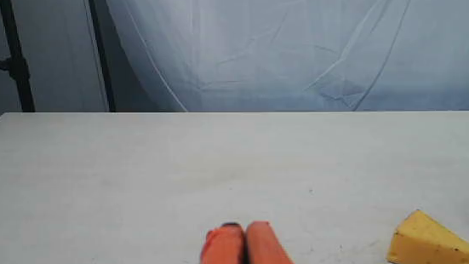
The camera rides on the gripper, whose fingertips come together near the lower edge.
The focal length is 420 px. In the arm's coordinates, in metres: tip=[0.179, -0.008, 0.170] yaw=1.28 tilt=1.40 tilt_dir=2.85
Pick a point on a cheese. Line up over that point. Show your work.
Cheese: pixel (432, 246)
Where the gripper would land: below the image
Error right in the image ≈ 0.164 m
Error up in the image ≈ 0.177 m
Image right, in the arm's axes = (cos(yaw), sin(yaw)) = (cos(1.28), sin(1.28)) = (0.287, 0.958)
Image up, in the arm's axes = (-sin(yaw), cos(yaw)) = (-0.958, 0.287)
Move = error right × image right + error up × image up = 0.164 × (0.287, 0.958) + 0.177 × (-0.958, 0.287) = (-0.122, 0.208) m
Goal = tip + move = (0.179, -0.008) + (-0.122, 0.208) = (0.057, 0.200) m
Distance to move = √((-0.122)² + 0.208²) = 0.241 m
Lined up already (within 0.02 m)? 0.241 ≥ 0.02, so no
